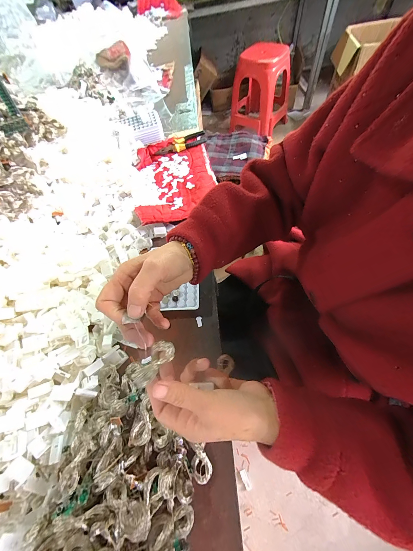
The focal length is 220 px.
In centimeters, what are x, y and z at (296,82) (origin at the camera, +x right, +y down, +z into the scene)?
(78.5, -168.0, 188.4)

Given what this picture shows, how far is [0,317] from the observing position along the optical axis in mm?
313

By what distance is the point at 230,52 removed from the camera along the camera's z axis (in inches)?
79.34

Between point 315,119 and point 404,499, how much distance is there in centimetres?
37.8

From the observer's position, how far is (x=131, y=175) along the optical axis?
1.717ft

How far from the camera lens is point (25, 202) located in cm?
43.2

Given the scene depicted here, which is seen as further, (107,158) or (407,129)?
(107,158)

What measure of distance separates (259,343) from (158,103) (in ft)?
2.798

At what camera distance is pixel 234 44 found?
1.986 metres

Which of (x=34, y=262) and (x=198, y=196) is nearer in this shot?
(x=34, y=262)

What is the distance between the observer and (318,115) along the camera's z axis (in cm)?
25.4

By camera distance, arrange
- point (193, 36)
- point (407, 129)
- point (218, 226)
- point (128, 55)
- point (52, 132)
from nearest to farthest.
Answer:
point (407, 129)
point (218, 226)
point (52, 132)
point (128, 55)
point (193, 36)

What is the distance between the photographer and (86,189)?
1.628 feet

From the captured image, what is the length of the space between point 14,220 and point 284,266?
0.545 meters

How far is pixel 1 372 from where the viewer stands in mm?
280

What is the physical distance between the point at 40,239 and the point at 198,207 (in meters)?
0.353

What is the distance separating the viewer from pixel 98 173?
516 mm

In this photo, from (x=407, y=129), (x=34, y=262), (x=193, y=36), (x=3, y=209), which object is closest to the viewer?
(x=407, y=129)

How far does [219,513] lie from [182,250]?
30.6cm

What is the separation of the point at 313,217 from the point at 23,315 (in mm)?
443

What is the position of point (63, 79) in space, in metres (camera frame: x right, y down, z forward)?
(-0.430, -0.588, 0.650)

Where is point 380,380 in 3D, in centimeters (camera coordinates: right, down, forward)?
(16.0, 9.6, 19.9)
